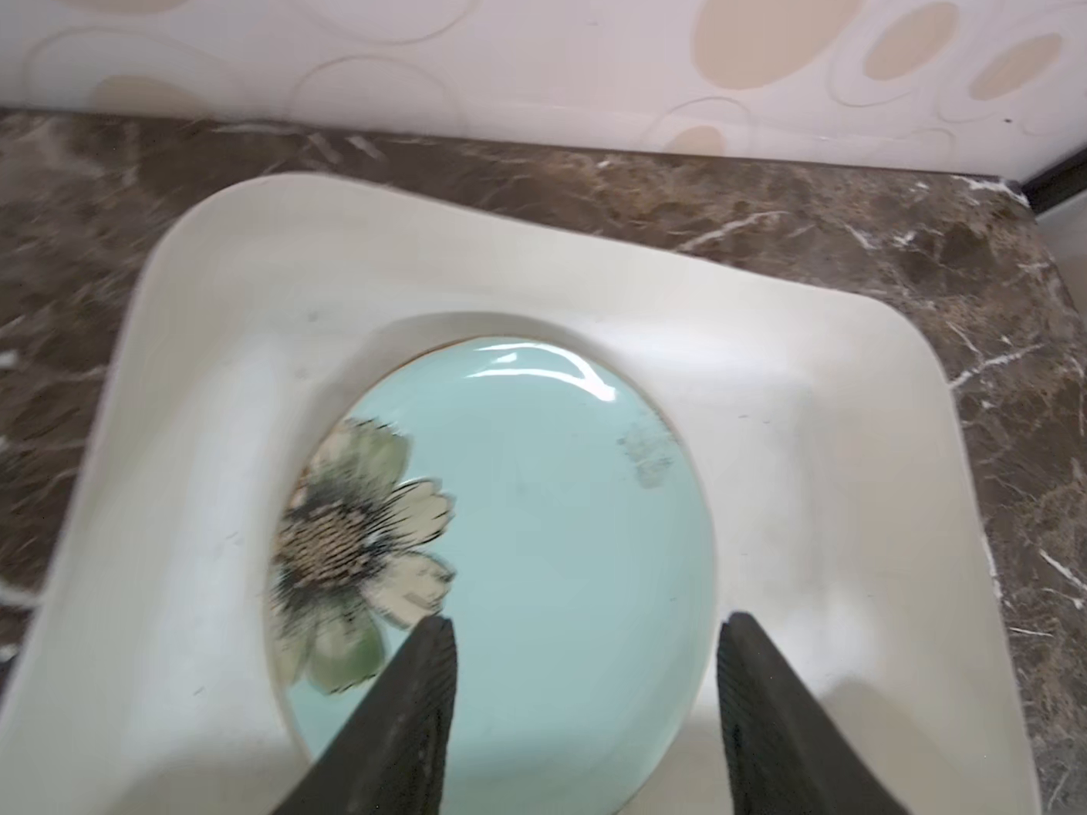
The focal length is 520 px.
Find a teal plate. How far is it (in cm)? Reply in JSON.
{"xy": [500, 498], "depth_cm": 24.9}
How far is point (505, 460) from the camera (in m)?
0.25
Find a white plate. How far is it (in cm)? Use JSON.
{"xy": [309, 280], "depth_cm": 22.5}
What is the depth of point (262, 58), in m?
0.26
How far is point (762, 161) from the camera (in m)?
0.41
